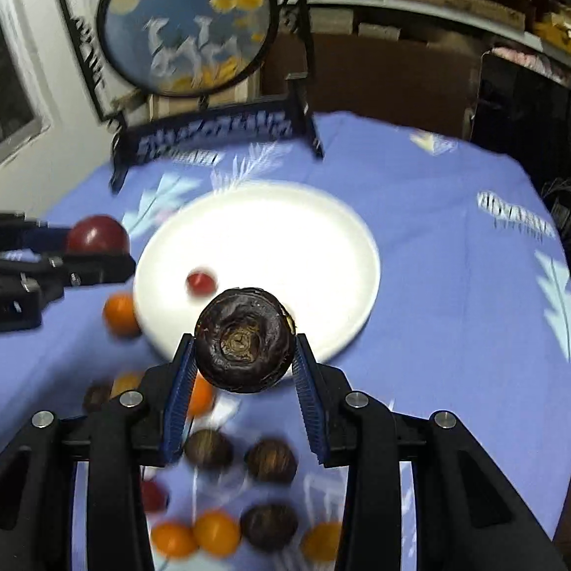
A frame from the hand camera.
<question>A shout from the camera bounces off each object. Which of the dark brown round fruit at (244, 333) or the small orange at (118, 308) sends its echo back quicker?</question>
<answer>The dark brown round fruit</answer>
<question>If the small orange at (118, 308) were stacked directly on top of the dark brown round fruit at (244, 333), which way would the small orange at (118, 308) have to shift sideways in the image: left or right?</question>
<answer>Right</answer>
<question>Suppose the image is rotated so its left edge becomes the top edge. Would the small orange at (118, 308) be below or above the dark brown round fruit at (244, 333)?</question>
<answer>Above</answer>
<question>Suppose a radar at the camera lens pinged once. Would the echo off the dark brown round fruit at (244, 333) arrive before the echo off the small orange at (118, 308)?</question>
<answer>Yes</answer>
